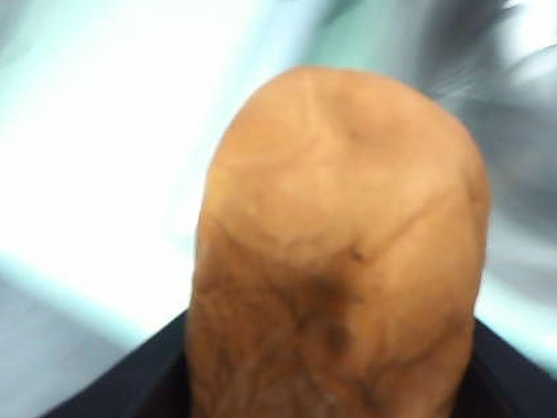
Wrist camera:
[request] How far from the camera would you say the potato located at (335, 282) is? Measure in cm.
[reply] 8.6 cm
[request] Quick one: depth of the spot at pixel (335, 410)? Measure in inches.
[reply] 3.3 in
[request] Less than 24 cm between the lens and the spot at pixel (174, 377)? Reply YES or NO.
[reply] YES
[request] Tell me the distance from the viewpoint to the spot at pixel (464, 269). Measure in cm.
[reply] 9.1 cm
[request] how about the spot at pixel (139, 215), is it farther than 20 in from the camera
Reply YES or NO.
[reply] NO
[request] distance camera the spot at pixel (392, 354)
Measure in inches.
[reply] 3.3 in
